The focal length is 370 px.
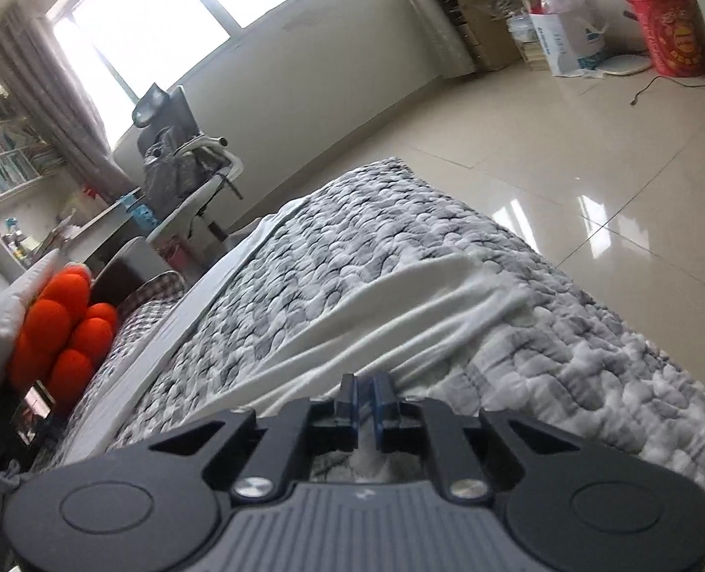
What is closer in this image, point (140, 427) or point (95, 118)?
point (140, 427)

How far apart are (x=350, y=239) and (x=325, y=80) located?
2.14m

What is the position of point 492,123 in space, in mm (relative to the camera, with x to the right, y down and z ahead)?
(565, -668, 1317)

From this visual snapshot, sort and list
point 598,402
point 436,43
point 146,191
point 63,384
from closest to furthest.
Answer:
point 598,402 < point 63,384 < point 146,191 < point 436,43

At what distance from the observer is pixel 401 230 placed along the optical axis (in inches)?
10.37

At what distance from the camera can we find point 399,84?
211.5 centimetres

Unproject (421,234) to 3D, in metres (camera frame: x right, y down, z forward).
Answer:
(0.047, -0.035, 0.245)

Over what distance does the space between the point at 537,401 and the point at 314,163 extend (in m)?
2.32

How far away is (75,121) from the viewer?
159.9 centimetres

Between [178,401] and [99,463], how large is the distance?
9.90 inches

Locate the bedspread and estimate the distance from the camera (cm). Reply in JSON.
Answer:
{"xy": [606, 361], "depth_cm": 11.5}

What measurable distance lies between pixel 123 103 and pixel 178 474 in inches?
101.80

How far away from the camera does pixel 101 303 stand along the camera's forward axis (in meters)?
0.84

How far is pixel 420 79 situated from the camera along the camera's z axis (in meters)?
2.12

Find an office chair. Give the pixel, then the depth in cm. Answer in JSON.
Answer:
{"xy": [178, 149], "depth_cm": 139.0}

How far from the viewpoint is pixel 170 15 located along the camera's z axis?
5.344ft

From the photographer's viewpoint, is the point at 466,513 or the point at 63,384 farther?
the point at 63,384

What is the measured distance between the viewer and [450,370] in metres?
0.14

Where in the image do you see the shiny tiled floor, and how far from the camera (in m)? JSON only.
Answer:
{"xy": [606, 154], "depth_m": 0.785}

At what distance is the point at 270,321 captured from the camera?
0.27 metres
